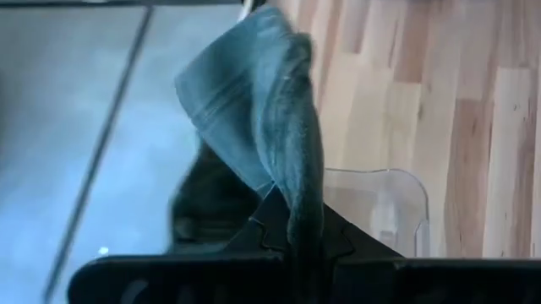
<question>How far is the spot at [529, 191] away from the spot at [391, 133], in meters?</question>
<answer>0.170 meters</answer>
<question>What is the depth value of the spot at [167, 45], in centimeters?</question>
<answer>183.0 centimeters</answer>
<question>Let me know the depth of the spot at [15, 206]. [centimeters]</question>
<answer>186.5 centimeters</answer>
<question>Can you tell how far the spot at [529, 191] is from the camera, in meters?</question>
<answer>0.325 meters</answer>
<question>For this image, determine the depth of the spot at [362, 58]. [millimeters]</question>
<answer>433 millimeters</answer>
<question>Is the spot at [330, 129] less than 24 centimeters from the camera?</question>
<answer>No</answer>
